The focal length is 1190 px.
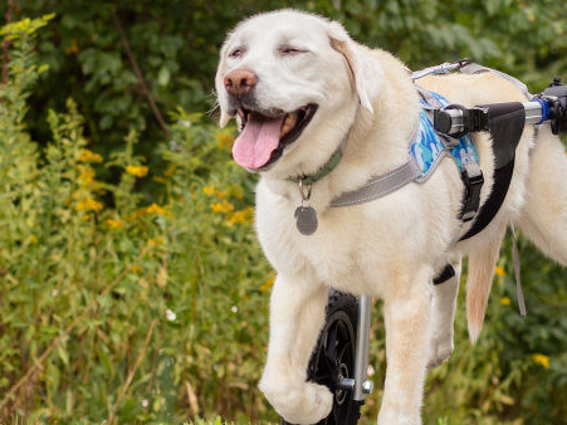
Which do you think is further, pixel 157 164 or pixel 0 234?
pixel 157 164

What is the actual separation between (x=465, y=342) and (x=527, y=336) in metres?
1.10

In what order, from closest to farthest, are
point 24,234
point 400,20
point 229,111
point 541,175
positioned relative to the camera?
point 229,111, point 541,175, point 24,234, point 400,20

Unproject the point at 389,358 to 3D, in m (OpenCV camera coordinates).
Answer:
(0.35, 0.48, 3.89)

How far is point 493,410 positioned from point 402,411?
15.6 ft

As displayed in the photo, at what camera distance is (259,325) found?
249 inches

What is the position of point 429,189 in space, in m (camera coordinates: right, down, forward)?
(0.48, -0.08, 3.89)

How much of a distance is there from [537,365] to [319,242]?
5.05 metres

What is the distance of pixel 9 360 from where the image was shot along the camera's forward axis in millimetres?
5874

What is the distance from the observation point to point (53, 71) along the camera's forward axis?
8.05m

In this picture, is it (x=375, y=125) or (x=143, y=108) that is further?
(x=143, y=108)

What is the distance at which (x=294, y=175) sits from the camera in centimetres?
377

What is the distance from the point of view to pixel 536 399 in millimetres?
8481

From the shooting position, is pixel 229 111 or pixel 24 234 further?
pixel 24 234

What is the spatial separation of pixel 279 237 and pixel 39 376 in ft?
7.46

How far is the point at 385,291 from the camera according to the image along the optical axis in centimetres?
388

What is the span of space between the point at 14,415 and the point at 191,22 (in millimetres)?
3477

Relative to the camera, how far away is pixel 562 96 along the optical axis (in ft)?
15.3

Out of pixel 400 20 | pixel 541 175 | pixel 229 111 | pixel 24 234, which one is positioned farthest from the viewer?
pixel 400 20

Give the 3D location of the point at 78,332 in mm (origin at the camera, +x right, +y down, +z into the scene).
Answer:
(-974, 572, 5694)

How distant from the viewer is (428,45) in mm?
8097

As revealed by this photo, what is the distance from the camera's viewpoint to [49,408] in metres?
5.71

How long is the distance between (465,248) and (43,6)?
416 centimetres
